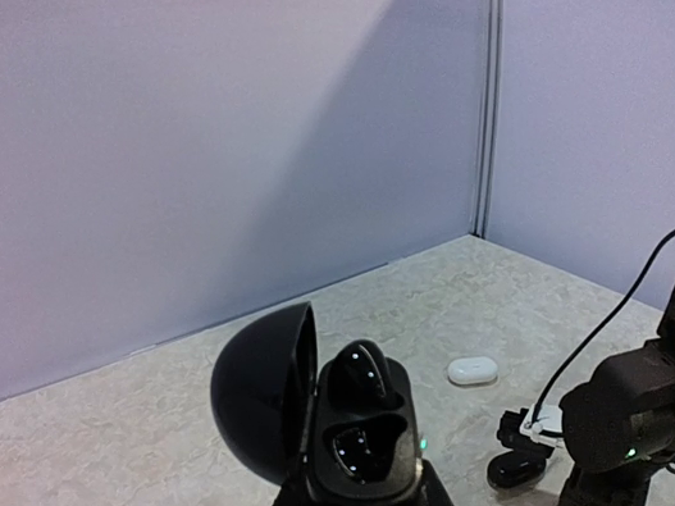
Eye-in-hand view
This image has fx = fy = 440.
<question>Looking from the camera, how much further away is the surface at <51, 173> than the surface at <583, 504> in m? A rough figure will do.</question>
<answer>0.20 metres.</answer>
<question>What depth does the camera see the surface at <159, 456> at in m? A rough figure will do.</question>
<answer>0.42 metres.</answer>
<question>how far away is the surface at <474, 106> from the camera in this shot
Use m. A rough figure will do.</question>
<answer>0.91 metres.</answer>
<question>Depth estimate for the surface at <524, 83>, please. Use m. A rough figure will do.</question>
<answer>0.85 metres.</answer>
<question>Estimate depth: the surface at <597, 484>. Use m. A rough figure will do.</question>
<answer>0.26 metres.</answer>
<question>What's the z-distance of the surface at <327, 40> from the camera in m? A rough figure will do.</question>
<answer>0.64 metres.</answer>
